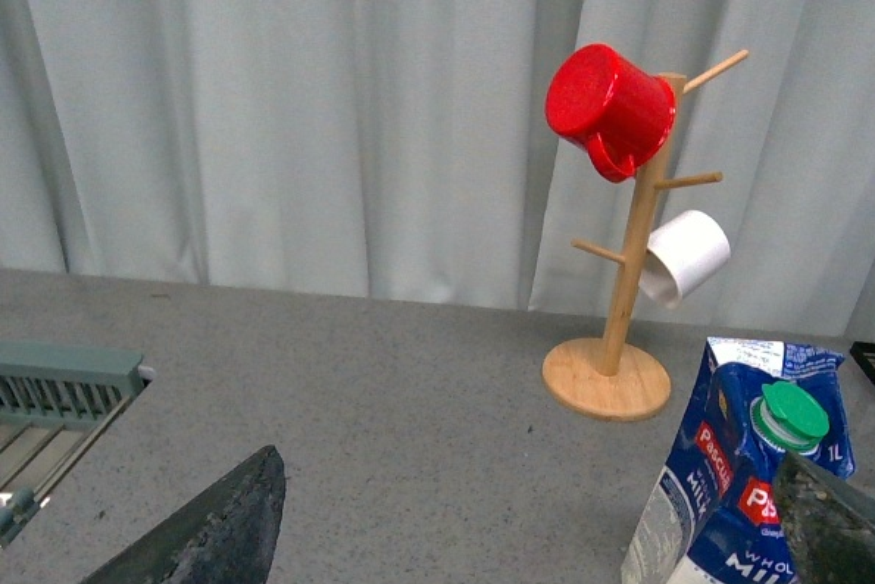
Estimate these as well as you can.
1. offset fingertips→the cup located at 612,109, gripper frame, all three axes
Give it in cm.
Right by 8.8 cm; up by 1.7 cm; forward by 35.1 cm.
